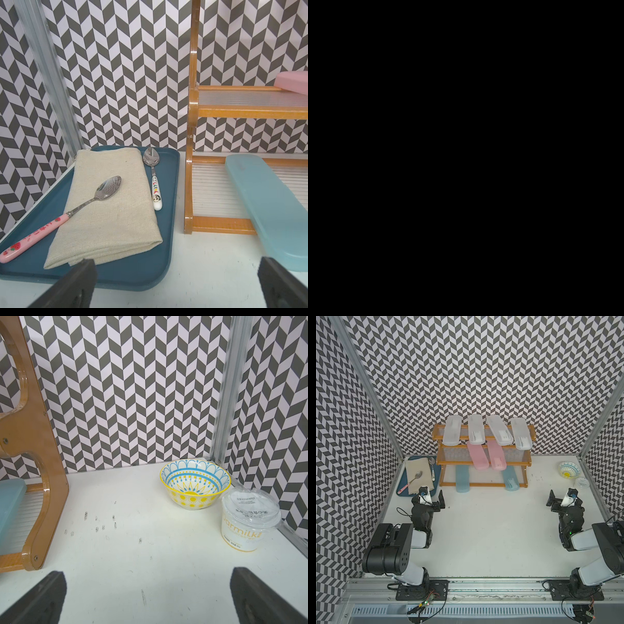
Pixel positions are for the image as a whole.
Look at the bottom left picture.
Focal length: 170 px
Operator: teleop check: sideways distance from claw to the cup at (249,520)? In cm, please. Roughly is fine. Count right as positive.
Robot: 14
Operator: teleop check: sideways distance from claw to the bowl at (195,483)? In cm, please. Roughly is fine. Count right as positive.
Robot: 12
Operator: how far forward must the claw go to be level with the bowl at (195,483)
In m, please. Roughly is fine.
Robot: 0.26
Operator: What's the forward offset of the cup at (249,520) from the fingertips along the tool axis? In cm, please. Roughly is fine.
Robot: 11
